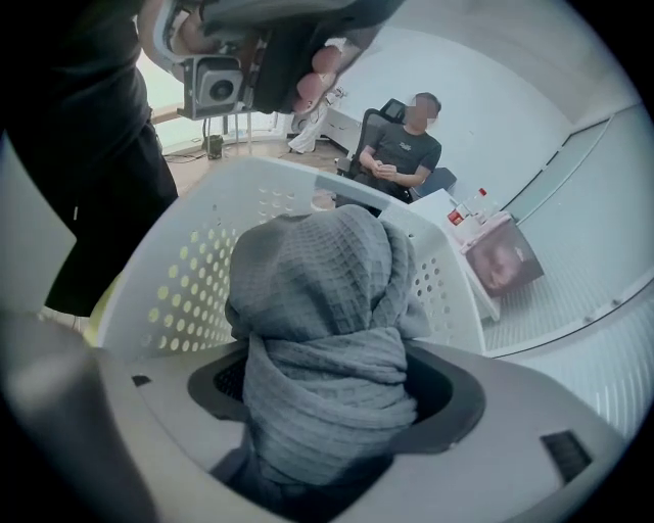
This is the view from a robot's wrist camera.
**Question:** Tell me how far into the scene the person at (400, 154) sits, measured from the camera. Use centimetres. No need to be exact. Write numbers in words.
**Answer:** seventy-four centimetres

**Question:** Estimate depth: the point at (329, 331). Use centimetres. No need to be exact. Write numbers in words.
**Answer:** eight centimetres

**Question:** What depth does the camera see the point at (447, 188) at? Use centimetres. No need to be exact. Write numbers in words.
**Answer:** one hundred twenty-seven centimetres

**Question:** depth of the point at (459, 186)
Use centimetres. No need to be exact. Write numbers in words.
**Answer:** one hundred fifty-one centimetres

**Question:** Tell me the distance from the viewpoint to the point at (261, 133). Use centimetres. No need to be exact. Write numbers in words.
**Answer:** two hundred eight centimetres

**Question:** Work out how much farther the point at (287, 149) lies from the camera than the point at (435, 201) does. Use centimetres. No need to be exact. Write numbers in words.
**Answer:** one hundred forty-five centimetres

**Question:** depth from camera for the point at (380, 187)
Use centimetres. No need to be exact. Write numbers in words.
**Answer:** ninety centimetres

